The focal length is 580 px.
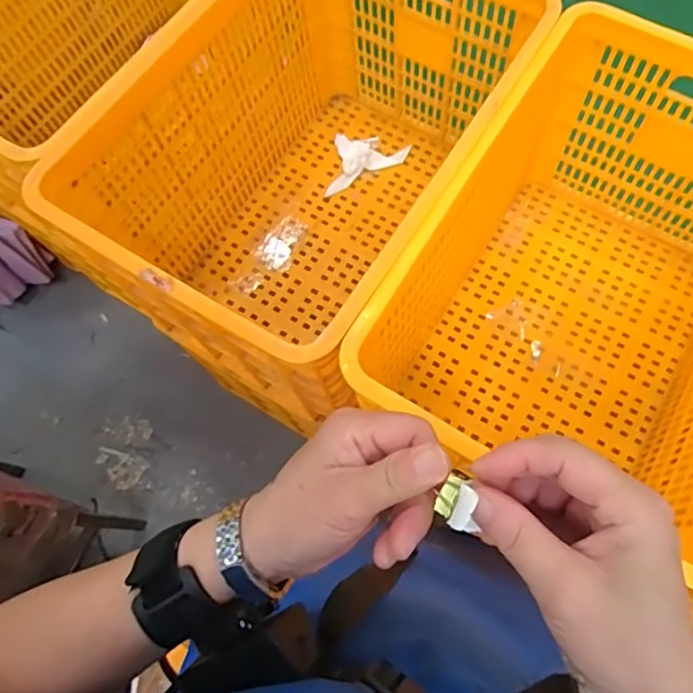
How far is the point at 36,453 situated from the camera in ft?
4.47

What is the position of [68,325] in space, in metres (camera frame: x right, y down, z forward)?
(-0.650, -0.054, 1.421)

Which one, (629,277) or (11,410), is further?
(11,410)

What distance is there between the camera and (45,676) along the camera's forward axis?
0.29 m

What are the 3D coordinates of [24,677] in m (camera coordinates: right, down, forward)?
(-0.150, 0.155, 0.293)

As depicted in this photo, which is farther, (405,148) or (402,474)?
(405,148)

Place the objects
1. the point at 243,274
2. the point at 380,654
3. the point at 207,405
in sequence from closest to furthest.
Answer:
the point at 380,654 < the point at 243,274 < the point at 207,405

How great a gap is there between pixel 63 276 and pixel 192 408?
1.533 ft

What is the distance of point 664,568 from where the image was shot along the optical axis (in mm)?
208

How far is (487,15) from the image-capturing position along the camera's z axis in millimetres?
805

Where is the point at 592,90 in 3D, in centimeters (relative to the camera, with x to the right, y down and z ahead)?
(36.7, -38.2, 81.1)

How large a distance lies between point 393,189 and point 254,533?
2.965 ft

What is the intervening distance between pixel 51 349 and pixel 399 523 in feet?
4.43

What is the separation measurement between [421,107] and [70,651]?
39.64 inches

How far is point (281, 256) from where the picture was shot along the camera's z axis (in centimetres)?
104.9

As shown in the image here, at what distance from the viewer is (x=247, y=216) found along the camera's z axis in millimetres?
1082

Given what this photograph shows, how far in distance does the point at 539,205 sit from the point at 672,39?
1.173ft

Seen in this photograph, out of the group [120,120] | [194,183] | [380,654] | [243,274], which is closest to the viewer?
[380,654]

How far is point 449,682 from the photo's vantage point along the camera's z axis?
1.104 feet

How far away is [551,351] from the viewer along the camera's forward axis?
933 mm

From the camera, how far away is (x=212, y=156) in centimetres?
93.7

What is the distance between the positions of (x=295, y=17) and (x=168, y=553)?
898mm
